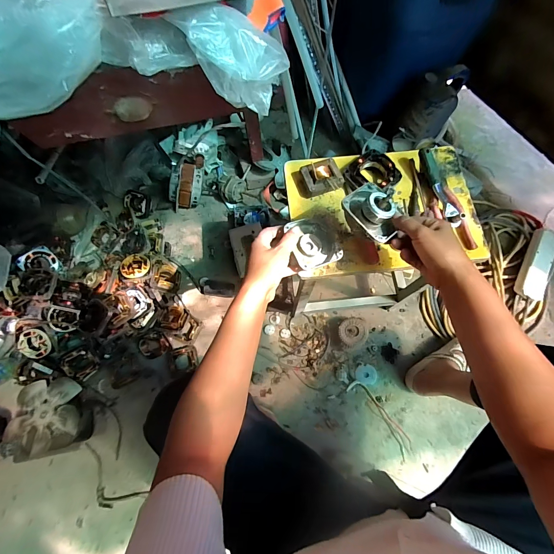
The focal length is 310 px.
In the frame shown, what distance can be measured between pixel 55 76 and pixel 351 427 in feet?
2.983

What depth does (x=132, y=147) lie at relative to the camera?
1.001 metres

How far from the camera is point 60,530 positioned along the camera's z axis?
2.472ft

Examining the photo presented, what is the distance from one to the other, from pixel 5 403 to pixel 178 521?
35.09 inches

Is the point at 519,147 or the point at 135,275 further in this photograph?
the point at 519,147

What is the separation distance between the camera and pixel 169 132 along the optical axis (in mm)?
1034

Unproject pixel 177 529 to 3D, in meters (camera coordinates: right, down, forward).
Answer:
(-0.084, 0.213, 0.261)

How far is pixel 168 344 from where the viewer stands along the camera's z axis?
88.1 centimetres

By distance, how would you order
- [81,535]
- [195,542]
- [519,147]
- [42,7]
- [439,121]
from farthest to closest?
[519,147] > [439,121] > [81,535] > [42,7] > [195,542]

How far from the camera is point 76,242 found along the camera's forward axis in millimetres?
1013

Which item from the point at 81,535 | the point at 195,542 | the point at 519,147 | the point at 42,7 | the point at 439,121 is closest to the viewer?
the point at 195,542

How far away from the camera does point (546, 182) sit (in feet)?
3.753

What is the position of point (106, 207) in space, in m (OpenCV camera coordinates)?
(-0.581, -0.238, 1.056)

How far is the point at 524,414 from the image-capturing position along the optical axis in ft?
1.032

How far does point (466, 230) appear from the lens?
0.530 meters

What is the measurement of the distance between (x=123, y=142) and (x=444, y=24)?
3.159 feet

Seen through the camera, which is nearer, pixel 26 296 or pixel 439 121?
pixel 26 296

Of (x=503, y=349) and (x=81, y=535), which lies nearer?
(x=503, y=349)

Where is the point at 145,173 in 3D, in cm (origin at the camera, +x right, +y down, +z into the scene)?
(-45.4, -35.4, 106.3)

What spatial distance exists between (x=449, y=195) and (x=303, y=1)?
27.67 inches

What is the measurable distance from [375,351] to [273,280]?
59.2 cm

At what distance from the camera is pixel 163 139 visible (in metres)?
1.040

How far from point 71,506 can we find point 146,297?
0.550 metres
